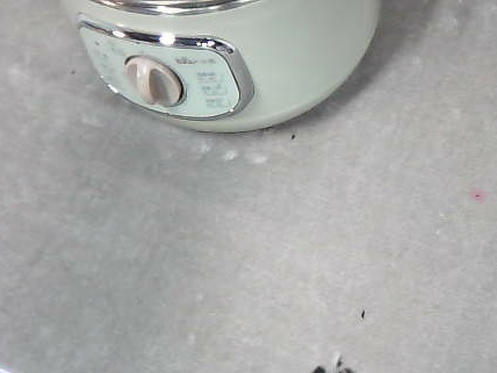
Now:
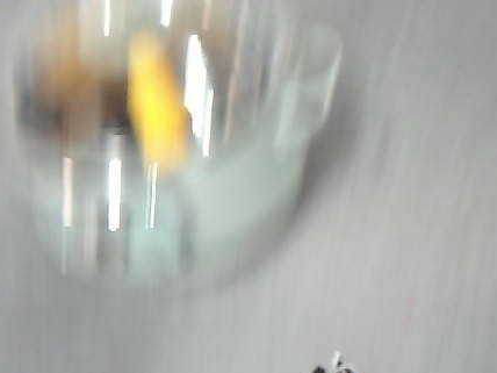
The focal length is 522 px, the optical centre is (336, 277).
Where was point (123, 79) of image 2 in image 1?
out of view
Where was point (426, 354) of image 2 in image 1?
[494, 243]
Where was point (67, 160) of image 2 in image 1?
out of view
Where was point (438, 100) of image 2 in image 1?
out of view
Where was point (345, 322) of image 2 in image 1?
[409, 201]
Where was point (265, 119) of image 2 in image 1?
out of view
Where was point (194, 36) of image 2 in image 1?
out of view
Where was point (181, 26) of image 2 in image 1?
out of view
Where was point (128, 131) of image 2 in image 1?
out of view
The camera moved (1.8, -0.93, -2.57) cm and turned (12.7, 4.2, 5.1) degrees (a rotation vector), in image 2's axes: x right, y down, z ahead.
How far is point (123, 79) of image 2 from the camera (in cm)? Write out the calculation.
In image 1: out of view, so can't triangulate
Depth ≈ 50.8 cm
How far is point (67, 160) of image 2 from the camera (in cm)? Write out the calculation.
In image 1: out of view, so can't triangulate
Depth ≈ 36.3 cm
